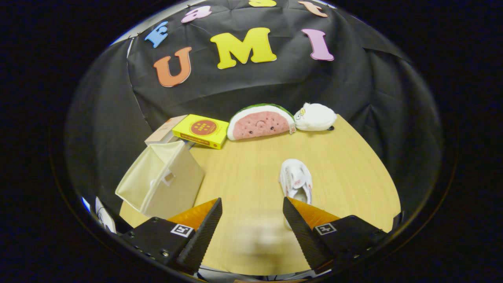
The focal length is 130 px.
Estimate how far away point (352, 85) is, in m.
0.597
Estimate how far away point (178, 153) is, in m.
0.313
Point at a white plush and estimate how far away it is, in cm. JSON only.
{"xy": [315, 116], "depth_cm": 48.3}
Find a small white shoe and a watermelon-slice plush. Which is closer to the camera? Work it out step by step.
Small white shoe: pixel (297, 181), depth ~ 25.9 cm
Watermelon-slice plush: pixel (260, 122), depth ~ 51.0 cm
Compare the depths: 25.9 < 51.0
Closer: small white shoe
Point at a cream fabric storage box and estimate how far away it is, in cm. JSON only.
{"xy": [163, 181], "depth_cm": 23.9}
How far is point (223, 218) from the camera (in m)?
0.271
